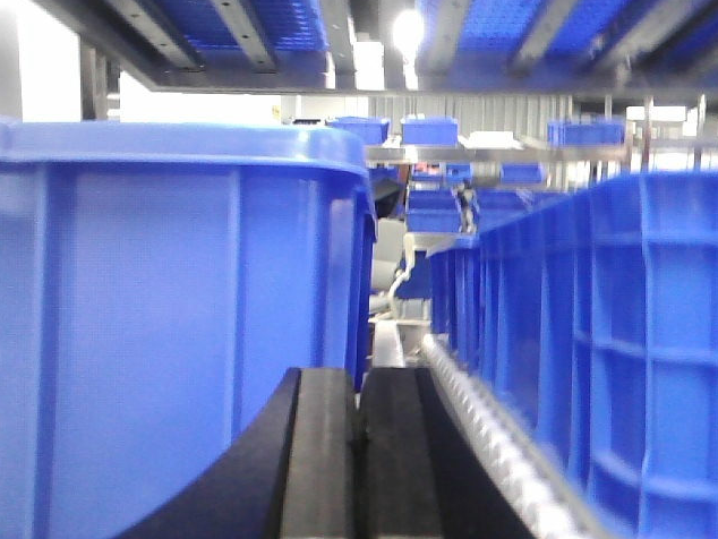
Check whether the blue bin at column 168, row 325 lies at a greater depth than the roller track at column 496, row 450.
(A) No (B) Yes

(A)

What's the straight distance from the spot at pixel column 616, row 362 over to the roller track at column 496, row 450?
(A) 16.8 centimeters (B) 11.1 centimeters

(A)

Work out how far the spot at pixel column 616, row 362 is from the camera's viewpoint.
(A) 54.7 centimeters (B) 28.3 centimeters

(B)

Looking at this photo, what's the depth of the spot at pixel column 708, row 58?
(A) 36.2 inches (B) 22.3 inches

(A)

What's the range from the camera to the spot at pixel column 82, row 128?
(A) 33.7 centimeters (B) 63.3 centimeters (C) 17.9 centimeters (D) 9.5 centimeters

(C)

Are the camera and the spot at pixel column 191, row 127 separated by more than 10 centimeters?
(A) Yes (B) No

(A)

